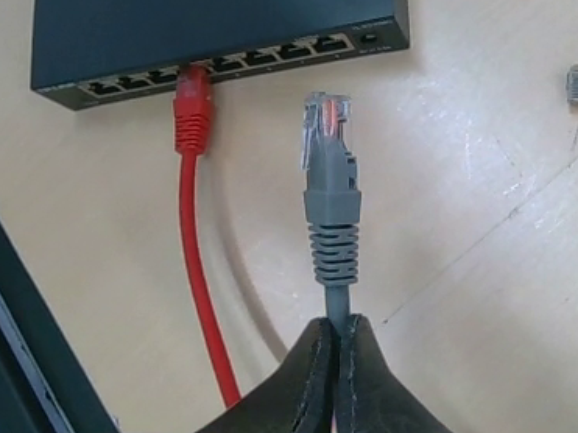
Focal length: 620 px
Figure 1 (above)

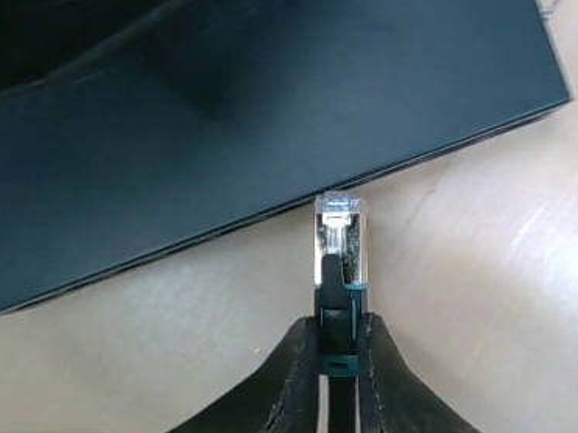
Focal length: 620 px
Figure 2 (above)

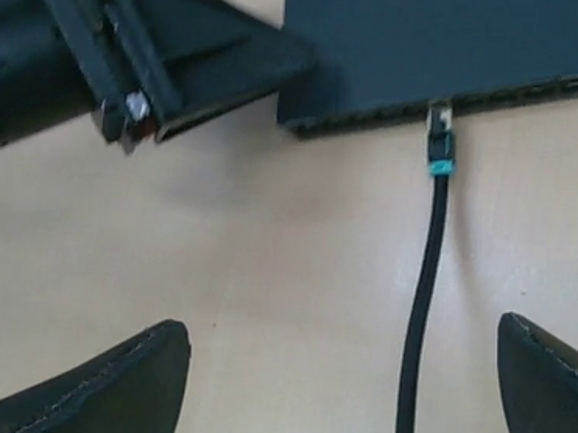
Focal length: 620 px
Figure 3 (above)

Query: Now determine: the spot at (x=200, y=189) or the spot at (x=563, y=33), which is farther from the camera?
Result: Farther: the spot at (x=200, y=189)
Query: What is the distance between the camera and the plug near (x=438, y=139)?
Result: I'd say 0.284 m.
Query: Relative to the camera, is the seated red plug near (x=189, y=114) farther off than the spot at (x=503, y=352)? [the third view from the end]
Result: yes
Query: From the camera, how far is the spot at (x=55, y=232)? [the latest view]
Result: Close to 0.426 m.
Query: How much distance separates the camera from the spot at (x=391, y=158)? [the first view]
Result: Approximately 0.226 m.
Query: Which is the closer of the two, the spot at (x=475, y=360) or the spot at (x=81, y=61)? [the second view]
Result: The spot at (x=81, y=61) is closest.
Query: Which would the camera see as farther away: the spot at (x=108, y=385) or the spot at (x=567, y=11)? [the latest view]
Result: The spot at (x=567, y=11) is farther.
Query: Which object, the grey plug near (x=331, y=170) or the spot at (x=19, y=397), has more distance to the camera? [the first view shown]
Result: The spot at (x=19, y=397).
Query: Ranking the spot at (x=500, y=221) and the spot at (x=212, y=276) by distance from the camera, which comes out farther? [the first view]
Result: Farther: the spot at (x=212, y=276)
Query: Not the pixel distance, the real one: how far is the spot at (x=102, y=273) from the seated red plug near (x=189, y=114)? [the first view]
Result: Estimated: 0.079 m.
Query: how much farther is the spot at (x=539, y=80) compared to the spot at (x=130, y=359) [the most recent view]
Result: Around 0.138 m deeper.
